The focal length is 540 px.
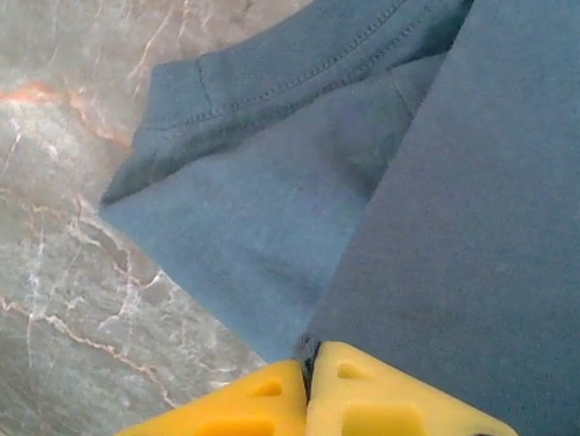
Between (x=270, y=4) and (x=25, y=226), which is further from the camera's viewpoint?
(x=25, y=226)

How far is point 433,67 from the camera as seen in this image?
0.513ft

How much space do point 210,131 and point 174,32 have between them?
0.034 metres

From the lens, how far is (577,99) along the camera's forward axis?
0.499ft

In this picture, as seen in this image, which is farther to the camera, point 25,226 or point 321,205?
point 25,226

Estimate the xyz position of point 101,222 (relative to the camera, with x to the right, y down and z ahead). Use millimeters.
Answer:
(-64, 1, 186)

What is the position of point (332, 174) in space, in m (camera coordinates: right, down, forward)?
(0.013, -0.013, 0.164)

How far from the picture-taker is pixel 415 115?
0.515 ft

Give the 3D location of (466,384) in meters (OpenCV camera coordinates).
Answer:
(0.054, 0.051, 0.168)

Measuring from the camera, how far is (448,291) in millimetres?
164

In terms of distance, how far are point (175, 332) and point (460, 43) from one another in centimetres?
13.3

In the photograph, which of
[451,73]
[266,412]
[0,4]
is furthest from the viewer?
[0,4]

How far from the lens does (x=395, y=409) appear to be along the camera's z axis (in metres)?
0.073

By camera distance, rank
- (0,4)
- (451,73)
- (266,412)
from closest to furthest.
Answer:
(266,412), (451,73), (0,4)

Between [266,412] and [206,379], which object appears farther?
[206,379]

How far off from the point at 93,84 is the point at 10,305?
0.286ft

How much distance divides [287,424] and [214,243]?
0.359 feet

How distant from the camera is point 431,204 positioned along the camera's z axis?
16.1 centimetres

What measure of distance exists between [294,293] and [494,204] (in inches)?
2.68

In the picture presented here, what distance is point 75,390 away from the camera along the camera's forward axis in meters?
0.201

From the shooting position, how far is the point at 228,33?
0.540 ft

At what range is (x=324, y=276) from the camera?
0.564 ft

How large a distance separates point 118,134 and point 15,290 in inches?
2.78
